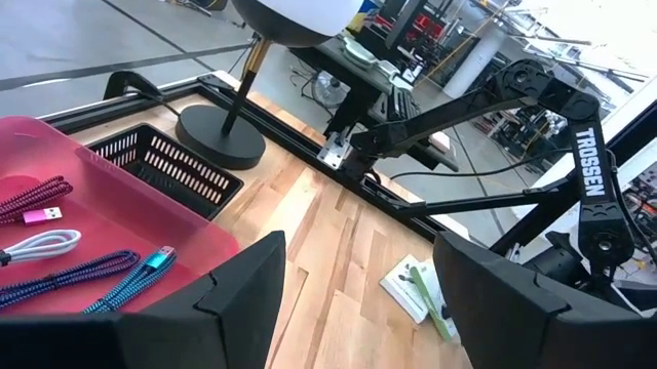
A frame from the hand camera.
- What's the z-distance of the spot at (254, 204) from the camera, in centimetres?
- It's about 60.3cm away.
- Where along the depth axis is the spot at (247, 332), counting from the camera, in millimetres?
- Depth: 71mm.
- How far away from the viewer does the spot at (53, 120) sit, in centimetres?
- That's 48.0cm.
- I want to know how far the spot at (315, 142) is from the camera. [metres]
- Around 0.882m.
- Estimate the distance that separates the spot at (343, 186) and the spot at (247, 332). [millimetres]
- My estimate is 768mm.
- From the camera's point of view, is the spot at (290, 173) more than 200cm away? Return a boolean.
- false
